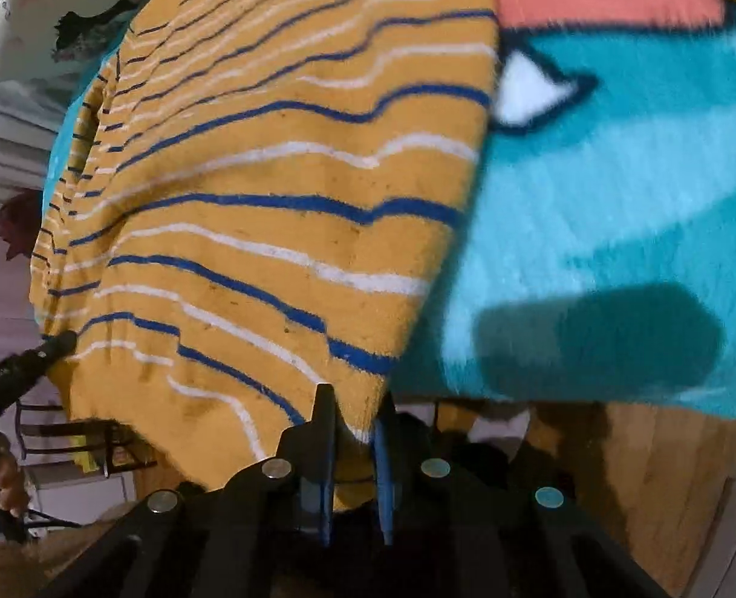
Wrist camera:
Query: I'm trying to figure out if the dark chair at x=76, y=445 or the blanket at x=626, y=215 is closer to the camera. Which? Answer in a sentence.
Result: The blanket is closest.
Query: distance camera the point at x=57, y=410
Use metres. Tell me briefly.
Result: Looks like 1.29m.
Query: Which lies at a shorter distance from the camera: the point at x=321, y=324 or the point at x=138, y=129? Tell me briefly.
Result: The point at x=321, y=324, by the look of it.
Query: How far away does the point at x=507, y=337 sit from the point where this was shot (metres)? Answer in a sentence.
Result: The depth is 0.11m.
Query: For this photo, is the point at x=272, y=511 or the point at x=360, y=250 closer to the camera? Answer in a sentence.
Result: The point at x=272, y=511 is nearer the lens.
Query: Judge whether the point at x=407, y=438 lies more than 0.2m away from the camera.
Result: no
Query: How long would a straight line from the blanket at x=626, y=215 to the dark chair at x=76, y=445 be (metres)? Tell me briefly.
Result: Around 2.15m, point to point.
